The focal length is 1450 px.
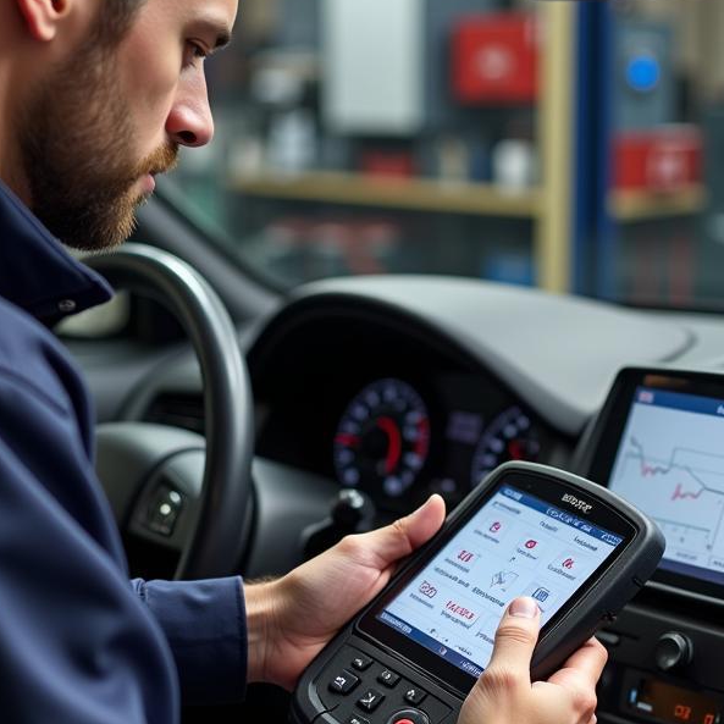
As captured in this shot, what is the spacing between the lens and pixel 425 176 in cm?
801

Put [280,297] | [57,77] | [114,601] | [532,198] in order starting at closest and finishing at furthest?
1. [114,601]
2. [57,77]
3. [280,297]
4. [532,198]

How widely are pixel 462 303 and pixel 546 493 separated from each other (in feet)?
2.06

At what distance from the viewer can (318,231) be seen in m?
8.46

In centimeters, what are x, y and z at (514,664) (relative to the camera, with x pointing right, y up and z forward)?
(10, -20, 96)

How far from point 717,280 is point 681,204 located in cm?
86

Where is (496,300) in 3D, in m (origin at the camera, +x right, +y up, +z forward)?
(0.17, 0.08, 1.80)

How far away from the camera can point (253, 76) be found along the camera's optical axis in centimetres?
977

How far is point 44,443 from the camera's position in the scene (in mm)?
713

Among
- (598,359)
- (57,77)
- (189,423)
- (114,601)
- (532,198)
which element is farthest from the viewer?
(532,198)

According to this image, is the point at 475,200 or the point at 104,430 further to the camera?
the point at 475,200

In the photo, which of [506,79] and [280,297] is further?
[506,79]

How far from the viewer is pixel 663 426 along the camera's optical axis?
143 cm

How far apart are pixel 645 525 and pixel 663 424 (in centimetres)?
35

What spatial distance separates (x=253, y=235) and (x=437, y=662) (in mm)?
7818

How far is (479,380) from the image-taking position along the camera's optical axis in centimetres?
177

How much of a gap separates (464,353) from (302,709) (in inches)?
25.8

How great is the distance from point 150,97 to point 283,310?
1.03 m

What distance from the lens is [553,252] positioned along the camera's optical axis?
19.7 feet

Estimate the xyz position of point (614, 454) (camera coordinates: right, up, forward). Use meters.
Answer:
(0.25, -0.09, 1.47)

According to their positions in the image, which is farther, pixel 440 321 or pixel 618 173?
pixel 618 173

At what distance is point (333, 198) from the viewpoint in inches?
329

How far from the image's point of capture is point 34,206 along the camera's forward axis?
3.00 ft
